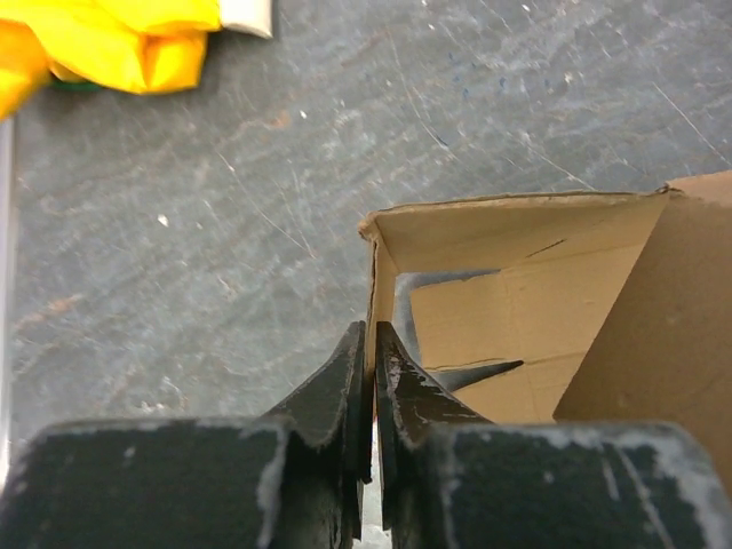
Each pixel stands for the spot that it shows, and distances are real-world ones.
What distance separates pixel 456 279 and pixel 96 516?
0.275 meters

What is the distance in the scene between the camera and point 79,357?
1.166 ft

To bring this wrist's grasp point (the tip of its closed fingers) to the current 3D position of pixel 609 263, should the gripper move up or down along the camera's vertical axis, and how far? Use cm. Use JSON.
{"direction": "up", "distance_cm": 2.5}

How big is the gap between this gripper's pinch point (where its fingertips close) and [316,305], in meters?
0.178

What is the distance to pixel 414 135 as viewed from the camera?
0.335m

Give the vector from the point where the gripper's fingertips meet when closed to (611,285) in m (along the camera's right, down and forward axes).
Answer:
(0.145, -0.012, 0.117)

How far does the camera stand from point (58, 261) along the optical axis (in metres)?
0.379

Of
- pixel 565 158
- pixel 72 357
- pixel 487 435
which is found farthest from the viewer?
pixel 72 357

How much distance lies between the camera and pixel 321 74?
0.364m

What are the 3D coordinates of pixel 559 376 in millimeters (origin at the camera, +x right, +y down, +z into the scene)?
(114, 63, 270)

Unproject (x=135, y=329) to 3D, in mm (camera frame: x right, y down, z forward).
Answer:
(-187, 44, 350)

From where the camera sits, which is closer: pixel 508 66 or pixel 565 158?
pixel 565 158

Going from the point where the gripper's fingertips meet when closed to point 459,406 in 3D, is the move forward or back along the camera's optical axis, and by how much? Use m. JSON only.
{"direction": "back", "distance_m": 0.068}

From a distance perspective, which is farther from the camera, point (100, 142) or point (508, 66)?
point (100, 142)

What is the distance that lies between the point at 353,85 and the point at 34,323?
1.087ft

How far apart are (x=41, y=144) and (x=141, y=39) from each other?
174mm

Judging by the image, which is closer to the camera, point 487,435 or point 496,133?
point 487,435

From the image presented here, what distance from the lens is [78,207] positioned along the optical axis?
0.387 metres

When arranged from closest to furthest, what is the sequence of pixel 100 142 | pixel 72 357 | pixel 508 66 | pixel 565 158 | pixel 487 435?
pixel 487 435
pixel 565 158
pixel 508 66
pixel 72 357
pixel 100 142

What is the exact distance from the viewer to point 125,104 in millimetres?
400

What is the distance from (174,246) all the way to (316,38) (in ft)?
0.686

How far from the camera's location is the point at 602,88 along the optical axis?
0.314m

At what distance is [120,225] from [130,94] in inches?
4.96

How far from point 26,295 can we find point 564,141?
17.76 inches

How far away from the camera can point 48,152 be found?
0.407 meters

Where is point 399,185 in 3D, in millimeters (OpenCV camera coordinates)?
(20, -65, 329)

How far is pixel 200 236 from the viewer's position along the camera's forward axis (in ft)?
1.165
